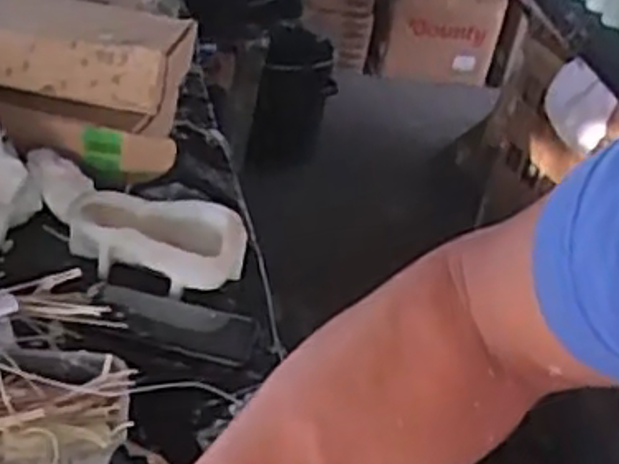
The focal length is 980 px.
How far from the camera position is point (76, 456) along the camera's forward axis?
752 mm

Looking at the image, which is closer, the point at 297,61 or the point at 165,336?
the point at 165,336

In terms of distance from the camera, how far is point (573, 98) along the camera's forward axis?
7.142 feet

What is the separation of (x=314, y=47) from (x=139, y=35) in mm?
1551

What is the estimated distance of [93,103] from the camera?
110.4cm

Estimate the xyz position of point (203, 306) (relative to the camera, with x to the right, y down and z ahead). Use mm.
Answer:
(-103, 72, 944)

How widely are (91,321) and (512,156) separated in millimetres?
1590

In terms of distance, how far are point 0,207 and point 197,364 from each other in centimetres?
26.9

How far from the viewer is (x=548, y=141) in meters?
2.298

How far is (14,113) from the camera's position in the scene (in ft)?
3.452

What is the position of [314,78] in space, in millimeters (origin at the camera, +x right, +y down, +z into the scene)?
(10, -419, 2705)

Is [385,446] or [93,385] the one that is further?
[93,385]

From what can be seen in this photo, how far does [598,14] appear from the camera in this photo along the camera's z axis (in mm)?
2212

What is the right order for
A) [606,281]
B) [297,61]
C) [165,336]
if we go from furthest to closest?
[297,61] > [165,336] > [606,281]

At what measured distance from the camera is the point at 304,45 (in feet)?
8.634

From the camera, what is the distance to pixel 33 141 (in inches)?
41.55

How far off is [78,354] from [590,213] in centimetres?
54.9

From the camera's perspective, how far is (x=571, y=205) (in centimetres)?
38.4

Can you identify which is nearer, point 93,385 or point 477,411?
point 477,411

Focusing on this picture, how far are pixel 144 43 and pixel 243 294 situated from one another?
34.6cm

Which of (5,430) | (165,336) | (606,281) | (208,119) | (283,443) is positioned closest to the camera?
(606,281)

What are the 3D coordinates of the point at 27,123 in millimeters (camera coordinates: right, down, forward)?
(-313, -122, 1055)

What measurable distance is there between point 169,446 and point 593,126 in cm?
150.4
